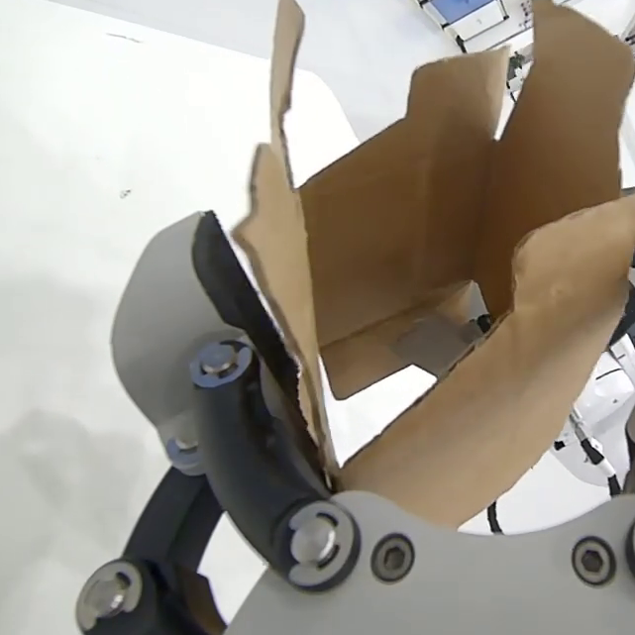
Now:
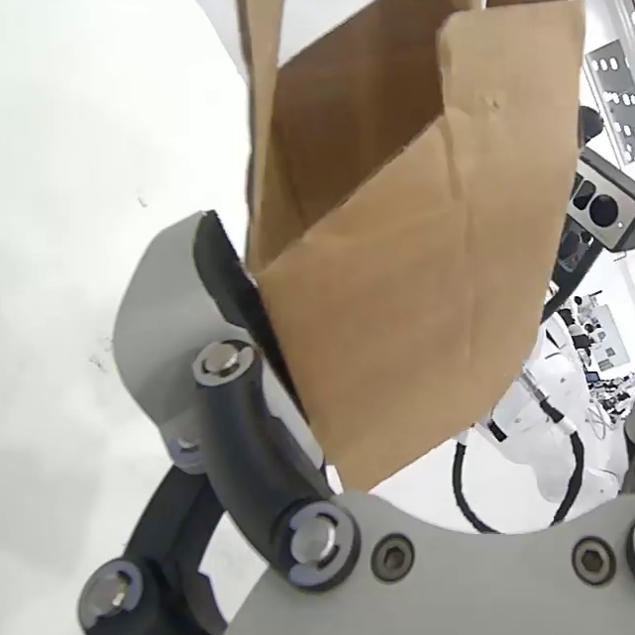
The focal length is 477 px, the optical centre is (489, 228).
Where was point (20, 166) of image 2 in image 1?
hidden
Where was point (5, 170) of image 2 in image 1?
hidden
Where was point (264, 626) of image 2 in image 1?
on the gripper
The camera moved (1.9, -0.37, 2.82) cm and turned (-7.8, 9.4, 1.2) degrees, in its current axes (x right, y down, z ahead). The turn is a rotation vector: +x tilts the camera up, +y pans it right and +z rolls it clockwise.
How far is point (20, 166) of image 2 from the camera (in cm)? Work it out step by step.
Same point in image 1: hidden, so can't triangulate
Depth by eye ≈ 28.9 cm
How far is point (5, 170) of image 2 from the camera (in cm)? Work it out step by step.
Same point in image 1: hidden, so can't triangulate
Depth by eye ≈ 27.8 cm
